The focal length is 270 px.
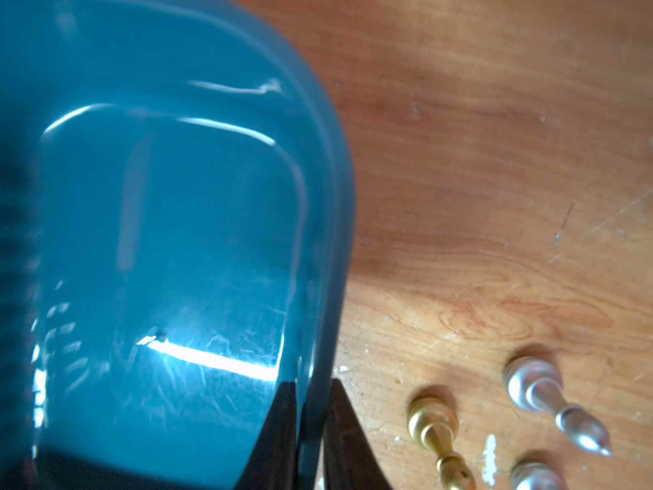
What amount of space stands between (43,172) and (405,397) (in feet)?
0.693

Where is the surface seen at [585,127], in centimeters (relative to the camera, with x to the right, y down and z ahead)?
(11.7, -5.0, 13.1)

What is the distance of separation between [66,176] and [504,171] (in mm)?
210

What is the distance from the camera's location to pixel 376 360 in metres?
0.148

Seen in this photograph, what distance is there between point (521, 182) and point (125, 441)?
0.246 meters

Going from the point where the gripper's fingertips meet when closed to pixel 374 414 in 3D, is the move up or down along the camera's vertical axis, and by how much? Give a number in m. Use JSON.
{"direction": "down", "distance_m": 0.037}

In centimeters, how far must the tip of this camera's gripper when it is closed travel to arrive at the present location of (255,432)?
8.1

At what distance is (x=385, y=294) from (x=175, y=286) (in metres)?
0.107

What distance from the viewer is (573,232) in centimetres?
13.8

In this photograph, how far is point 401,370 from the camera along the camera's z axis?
0.149 meters

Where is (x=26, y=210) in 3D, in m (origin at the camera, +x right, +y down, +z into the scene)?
(-0.148, -0.016, 0.125)

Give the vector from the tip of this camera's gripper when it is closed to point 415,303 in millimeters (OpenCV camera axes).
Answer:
(50, -21, 47)

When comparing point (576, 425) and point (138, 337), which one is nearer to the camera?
point (576, 425)

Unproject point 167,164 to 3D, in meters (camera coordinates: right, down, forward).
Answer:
(-0.075, -0.035, 0.124)

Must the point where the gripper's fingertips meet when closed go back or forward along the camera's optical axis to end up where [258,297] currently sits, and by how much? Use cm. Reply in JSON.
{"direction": "forward", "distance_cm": 4.3}

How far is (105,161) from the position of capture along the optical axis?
0.124 m

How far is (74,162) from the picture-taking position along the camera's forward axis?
124 millimetres

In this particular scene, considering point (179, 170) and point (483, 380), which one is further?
point (483, 380)

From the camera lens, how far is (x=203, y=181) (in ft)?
0.416

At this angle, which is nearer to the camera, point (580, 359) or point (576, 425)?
point (576, 425)

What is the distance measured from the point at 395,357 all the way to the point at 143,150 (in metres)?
0.157

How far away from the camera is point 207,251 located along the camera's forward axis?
5.26 inches

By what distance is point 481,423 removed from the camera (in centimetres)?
15.3

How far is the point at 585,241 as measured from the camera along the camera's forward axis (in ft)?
0.455

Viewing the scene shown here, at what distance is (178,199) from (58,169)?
60 mm
